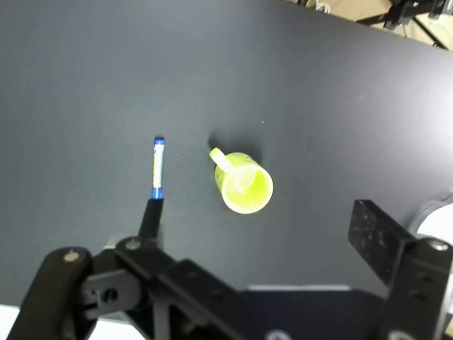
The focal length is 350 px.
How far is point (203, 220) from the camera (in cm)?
69.8
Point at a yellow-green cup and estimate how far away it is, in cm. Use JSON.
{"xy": [244, 182], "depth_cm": 66.0}
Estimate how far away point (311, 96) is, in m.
0.64
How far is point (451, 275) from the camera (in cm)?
9.4
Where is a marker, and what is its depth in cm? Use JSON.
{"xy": [158, 142], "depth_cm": 62.5}
